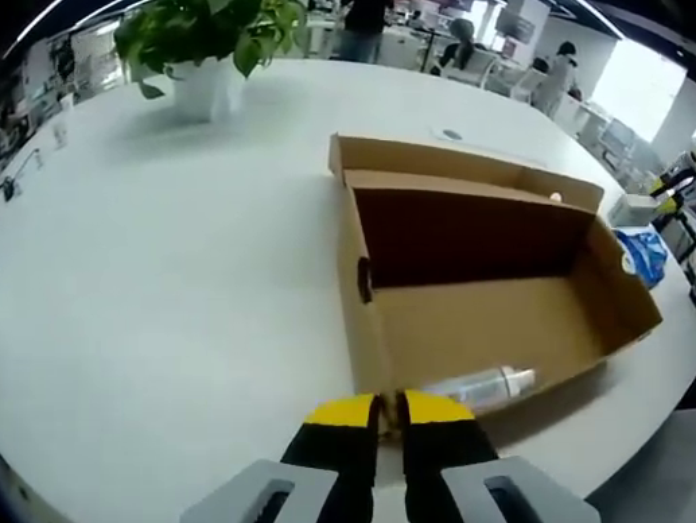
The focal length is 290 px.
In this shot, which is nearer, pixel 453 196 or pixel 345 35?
pixel 453 196

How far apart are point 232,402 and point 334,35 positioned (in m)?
3.065

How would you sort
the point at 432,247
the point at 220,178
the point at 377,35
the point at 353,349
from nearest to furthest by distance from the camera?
the point at 353,349
the point at 432,247
the point at 220,178
the point at 377,35

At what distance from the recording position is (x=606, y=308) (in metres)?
0.219

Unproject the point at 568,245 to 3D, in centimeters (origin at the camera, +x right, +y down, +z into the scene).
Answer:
(26.0, -2.0, 26.4)

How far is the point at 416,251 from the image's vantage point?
242 millimetres

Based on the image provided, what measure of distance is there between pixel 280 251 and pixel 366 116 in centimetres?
36.3

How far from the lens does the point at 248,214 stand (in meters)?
0.292

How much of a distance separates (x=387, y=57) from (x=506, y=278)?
3.023 metres

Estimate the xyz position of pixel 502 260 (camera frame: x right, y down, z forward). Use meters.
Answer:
(0.161, -0.001, 0.267)

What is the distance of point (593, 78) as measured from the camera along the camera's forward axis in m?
2.776

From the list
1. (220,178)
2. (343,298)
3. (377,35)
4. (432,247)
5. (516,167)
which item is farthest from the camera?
(377,35)

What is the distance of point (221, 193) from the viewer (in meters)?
0.311

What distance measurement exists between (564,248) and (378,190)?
247mm

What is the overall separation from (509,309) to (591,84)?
18.936ft

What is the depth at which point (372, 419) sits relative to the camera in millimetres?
91

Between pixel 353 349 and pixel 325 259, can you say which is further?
pixel 325 259

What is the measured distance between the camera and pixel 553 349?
216mm

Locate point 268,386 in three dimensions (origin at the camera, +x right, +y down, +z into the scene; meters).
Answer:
(-0.060, 0.088, 0.186)

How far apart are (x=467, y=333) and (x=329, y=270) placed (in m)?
0.135

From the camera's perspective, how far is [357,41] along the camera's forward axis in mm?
2069

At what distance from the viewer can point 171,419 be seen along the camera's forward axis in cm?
15.6

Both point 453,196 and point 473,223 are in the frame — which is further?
point 473,223
